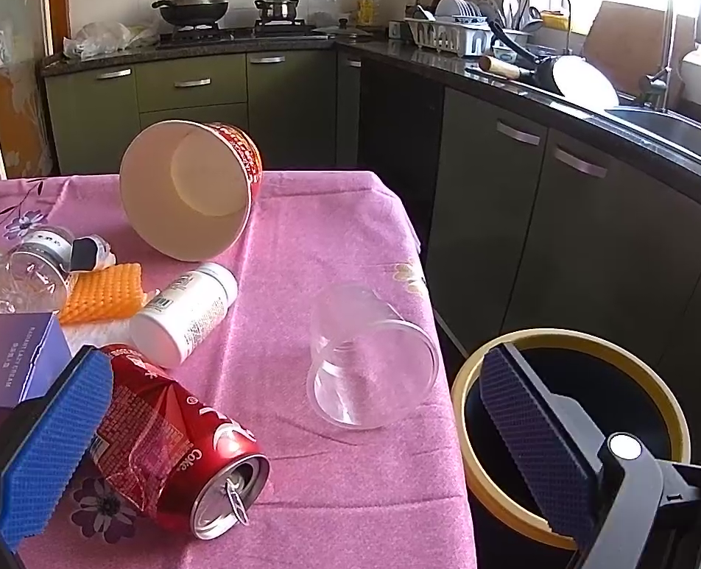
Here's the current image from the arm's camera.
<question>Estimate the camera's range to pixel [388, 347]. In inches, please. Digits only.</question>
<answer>12.1</answer>
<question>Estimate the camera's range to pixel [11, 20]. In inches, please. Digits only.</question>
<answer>42.4</answer>
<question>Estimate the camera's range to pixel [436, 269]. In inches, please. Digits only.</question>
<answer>52.5</answer>
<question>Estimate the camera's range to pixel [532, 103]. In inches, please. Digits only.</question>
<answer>31.3</answer>
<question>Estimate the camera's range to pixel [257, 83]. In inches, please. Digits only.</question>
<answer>68.2</answer>
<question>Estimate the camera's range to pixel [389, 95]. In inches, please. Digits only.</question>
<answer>55.0</answer>
